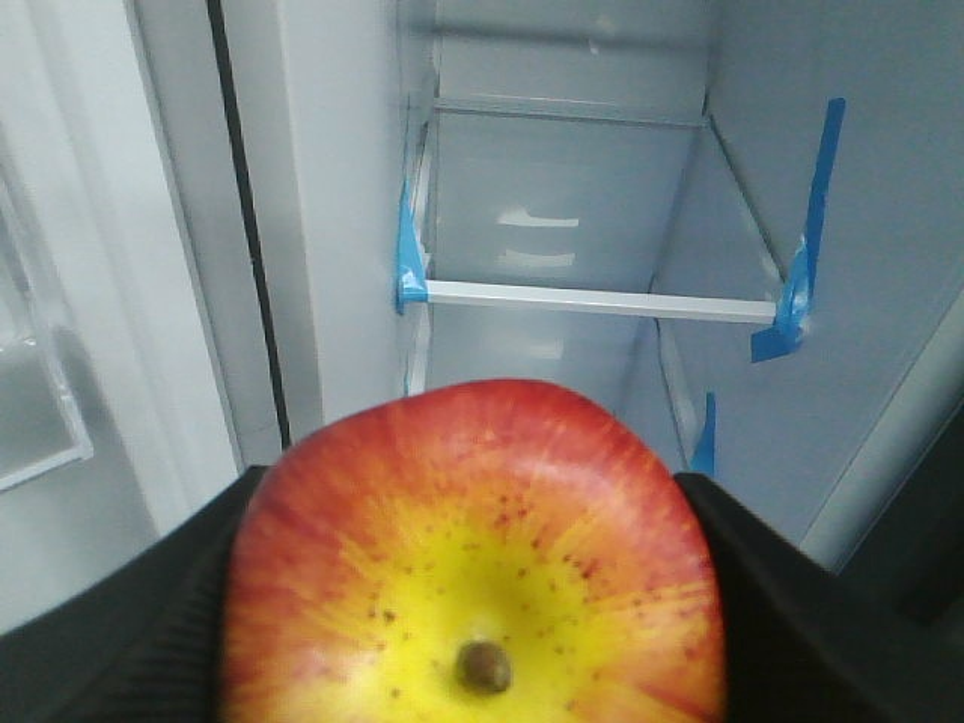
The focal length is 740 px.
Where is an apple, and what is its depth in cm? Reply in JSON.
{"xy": [470, 553], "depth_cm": 8.6}
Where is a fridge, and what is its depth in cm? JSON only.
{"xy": [292, 214], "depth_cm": 31.6}
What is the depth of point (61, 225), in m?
0.194
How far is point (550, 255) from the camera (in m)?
0.924
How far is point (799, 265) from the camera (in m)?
0.554
